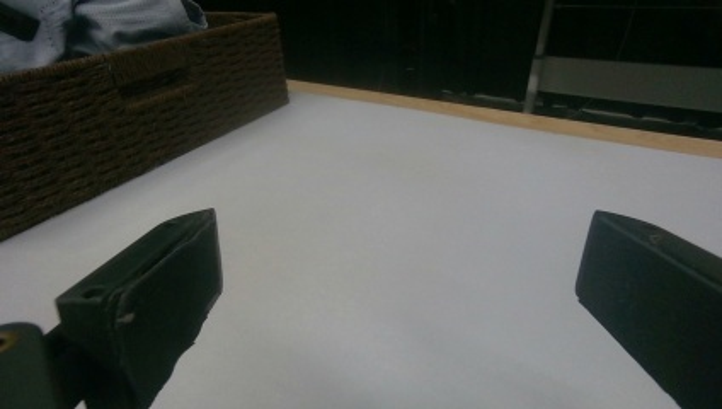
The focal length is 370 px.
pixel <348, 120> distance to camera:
48 cm
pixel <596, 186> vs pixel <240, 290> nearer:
pixel <240, 290>
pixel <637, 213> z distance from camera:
29 cm
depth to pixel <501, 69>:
196 cm
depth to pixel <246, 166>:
40 cm
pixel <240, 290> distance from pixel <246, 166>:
18 cm
